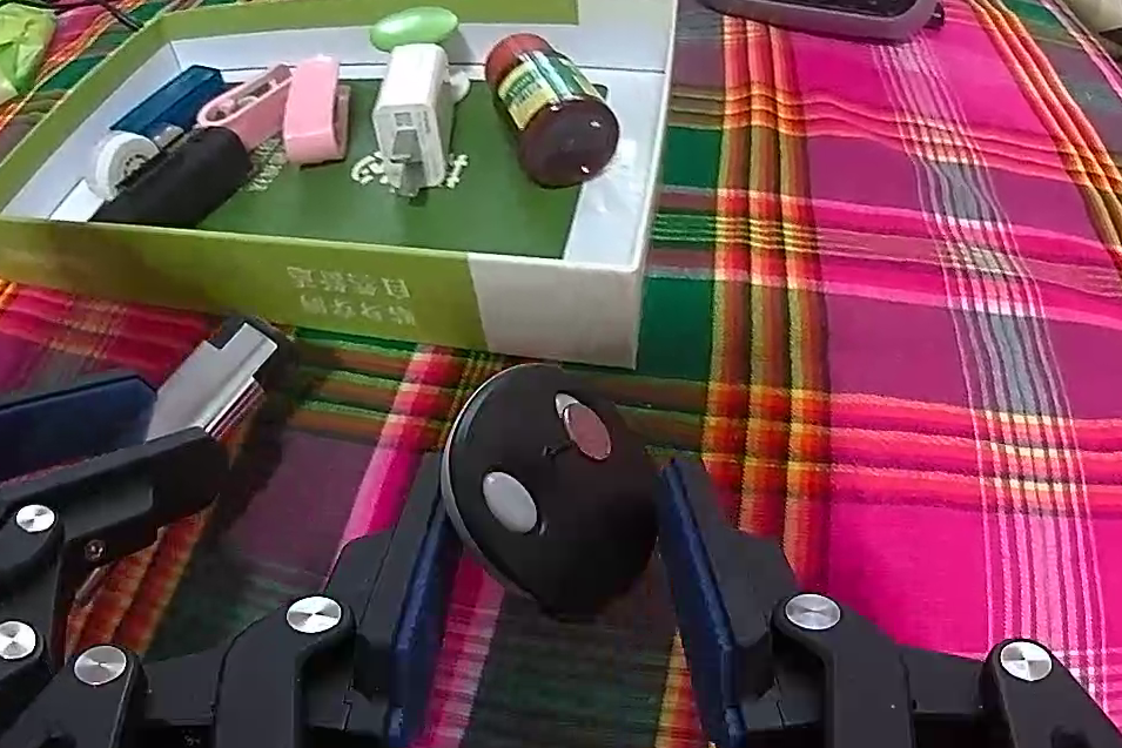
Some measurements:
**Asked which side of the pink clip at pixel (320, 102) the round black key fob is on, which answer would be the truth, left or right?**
Right.

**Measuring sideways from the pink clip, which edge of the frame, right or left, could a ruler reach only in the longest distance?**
Right.

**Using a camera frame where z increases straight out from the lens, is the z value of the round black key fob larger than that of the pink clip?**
No.

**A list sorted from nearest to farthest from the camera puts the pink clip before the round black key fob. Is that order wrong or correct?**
Wrong.

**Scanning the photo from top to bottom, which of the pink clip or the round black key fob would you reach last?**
The round black key fob.

